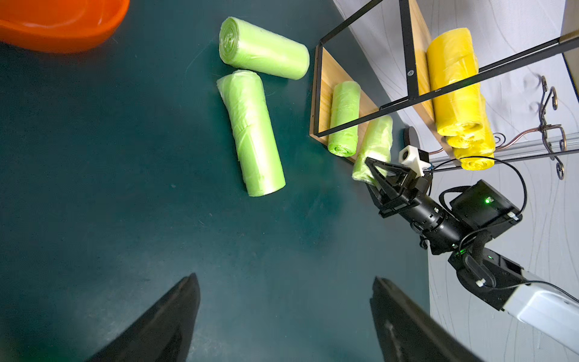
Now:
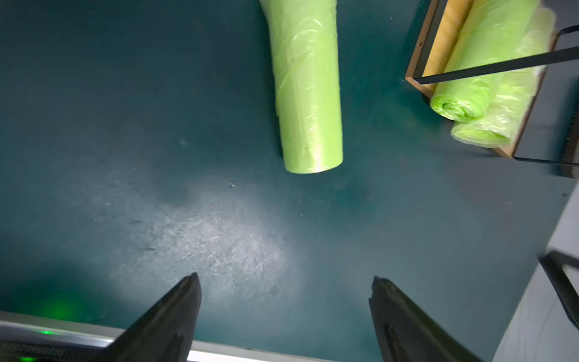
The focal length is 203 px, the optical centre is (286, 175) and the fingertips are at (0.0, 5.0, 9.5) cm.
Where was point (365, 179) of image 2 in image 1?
[301, 201]
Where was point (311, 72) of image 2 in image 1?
[258, 131]
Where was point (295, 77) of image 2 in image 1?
[250, 135]
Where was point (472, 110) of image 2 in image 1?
[349, 149]
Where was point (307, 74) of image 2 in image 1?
[256, 133]
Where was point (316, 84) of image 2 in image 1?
[262, 138]
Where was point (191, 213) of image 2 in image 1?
[181, 240]
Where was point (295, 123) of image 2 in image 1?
[253, 162]
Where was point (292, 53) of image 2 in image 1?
[246, 122]
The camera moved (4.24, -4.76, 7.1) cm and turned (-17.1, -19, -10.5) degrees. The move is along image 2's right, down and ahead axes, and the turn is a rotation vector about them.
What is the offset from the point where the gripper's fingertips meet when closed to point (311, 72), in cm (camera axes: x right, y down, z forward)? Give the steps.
Same point in image 1: (258, 131)
Lens distortion: small
With the camera's turn undone = (258, 131) rotated by (17.1, 19, 10.5) degrees = (343, 61)
Disparity in x = 343 - 311 = 32 px
Pixels from centre = 343 - 286 = 57 px
Depth = (focal length · move right - pixels from centre · move ahead) / disparity = (203 · 4.24 - 57 · 7.1) / 32 = (860.72 - 404.7) / 32 = 456.02 / 32 = 14.3 cm
Right of the camera ≈ 1.7 cm
Down from the camera ≈ -6.8 cm
From the fingertips = (right, down, depth) - fingertips = (1.7, -6.8, 14.3) - (0.0, 5.0, 9.5) = (1.7, -11.8, 4.8) cm
If I closed now, would that point be between the fingertips? no
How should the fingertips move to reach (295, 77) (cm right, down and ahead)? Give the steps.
Same point in image 1: (250, 135)
Lens distortion: small
With the camera's turn undone = (250, 135) rotated by (17.1, 19, 10.5) degrees = (333, 65)
Disparity in x = 333 - 295 = 38 px
Pixels from centre = 333 - 286 = 47 px
Depth = (focal length · move right - pixels from centre · move ahead) / disparity = (203 · 4.24 - 47 · 7.1) / 38 = (860.72 - 333.7) / 38 = 527.02 / 38 = 13.9 cm
Right of the camera ≈ 0.6 cm
Down from the camera ≈ -6.2 cm
From the fingertips = (right, down, depth) - fingertips = (0.6, -6.2, 13.9) - (0.0, 5.0, 9.5) = (0.6, -11.2, 4.4) cm
If I closed now, would that point be between the fingertips? no
